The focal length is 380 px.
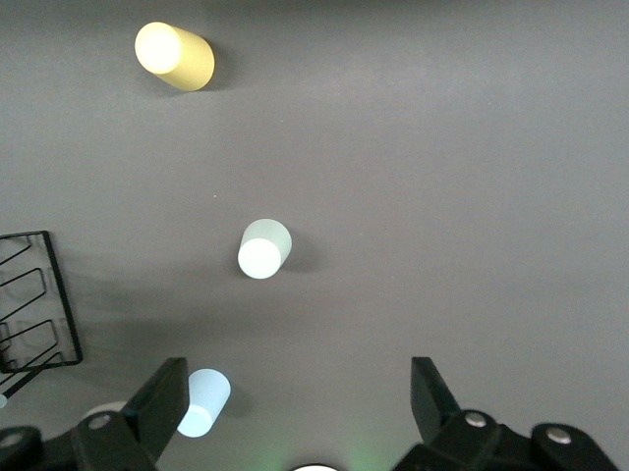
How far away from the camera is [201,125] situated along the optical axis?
21.49 inches

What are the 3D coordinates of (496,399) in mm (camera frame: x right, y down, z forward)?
(312, 283, 654)

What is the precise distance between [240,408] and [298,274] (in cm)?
26.7

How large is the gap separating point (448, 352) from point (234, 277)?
375 mm

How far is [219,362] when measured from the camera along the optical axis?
63.6 centimetres

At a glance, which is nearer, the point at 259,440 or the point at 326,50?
the point at 326,50

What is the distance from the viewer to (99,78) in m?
0.530

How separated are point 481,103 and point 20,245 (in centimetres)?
72.7

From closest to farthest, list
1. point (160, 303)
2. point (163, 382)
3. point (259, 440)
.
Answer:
point (163, 382) < point (160, 303) < point (259, 440)

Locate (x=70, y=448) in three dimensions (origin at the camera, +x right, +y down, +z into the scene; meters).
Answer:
(-0.066, 0.057, 0.101)

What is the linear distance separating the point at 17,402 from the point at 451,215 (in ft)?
2.600

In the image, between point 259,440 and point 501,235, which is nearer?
point 501,235

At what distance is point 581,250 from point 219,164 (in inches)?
22.59

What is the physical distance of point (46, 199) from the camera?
56.9cm

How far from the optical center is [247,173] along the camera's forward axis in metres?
0.563

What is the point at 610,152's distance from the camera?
21.90 inches

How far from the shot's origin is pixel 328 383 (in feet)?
2.118

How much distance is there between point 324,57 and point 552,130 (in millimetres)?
346

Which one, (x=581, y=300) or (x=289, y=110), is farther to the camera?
(x=581, y=300)

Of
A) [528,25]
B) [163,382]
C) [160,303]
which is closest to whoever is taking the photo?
[163,382]

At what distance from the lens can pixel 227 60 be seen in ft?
1.726

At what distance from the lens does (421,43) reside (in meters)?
0.521

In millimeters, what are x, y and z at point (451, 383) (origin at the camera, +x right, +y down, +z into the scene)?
(230, 250, 647)
